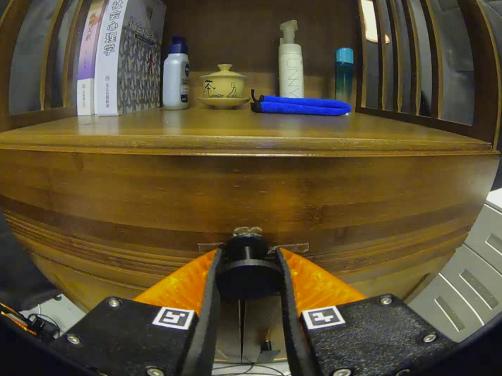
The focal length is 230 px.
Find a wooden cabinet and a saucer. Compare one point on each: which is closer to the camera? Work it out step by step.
Wooden cabinet: at (87, 201), depth ~ 13.0 cm
Saucer: at (224, 103), depth ~ 34.5 cm
Comparison: 13.0 < 34.5
Closer to the camera: wooden cabinet
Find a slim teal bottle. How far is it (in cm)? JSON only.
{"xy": [344, 73], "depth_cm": 36.9}
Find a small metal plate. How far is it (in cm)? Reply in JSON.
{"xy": [248, 233], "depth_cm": 14.1}
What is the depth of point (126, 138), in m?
0.13
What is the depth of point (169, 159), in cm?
12.8
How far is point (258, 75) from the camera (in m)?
0.45
